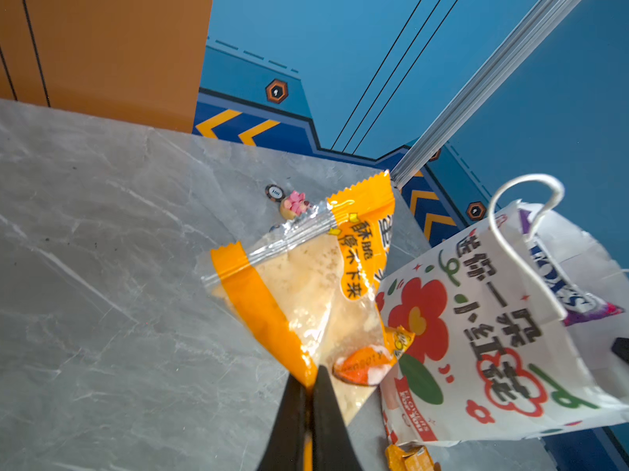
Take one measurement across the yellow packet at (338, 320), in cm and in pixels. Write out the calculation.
Physical span ≈ 6.3 cm
Edges: (293, 221), (371, 391)
Apparent span = √((371 - 293)² + (391 - 221)²) = 187 px
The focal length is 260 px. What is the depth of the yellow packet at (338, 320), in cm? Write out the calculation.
Depth = focal length × physical span / apparent span = 260 × 6.3 / 187 = 8.8 cm
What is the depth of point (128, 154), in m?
0.407
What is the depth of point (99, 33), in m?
0.360
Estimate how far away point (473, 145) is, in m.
0.656
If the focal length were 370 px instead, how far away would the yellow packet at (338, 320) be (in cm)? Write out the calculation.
Depth = focal length × physical span / apparent span = 370 × 6.3 / 187 = 12.5 cm
